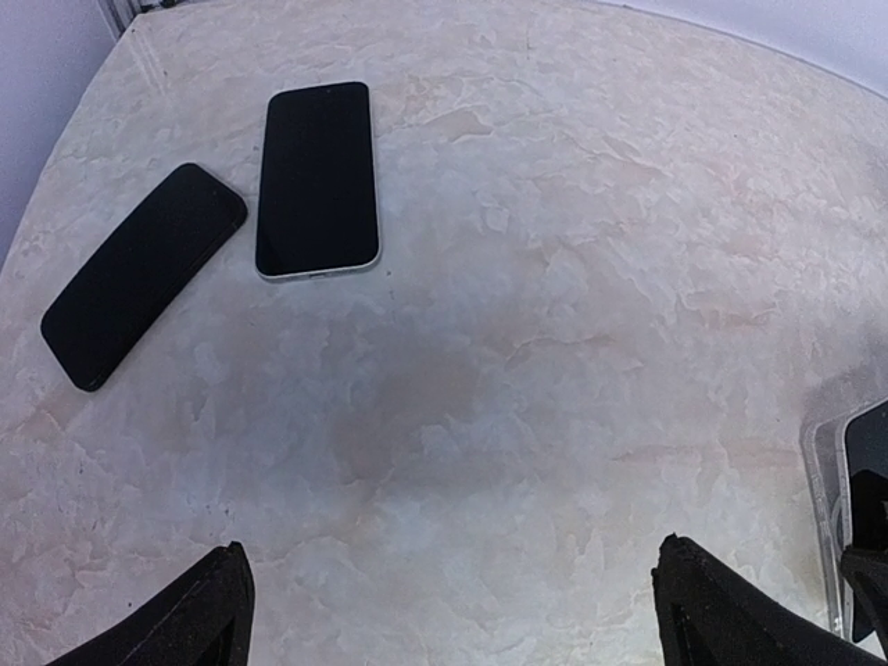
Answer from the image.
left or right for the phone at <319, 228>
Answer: Left.
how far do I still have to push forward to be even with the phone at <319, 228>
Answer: 19.8 centimetres.
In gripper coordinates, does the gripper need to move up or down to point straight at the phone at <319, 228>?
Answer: Up.
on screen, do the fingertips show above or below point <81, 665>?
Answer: Above.
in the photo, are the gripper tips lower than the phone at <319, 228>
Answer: Yes.
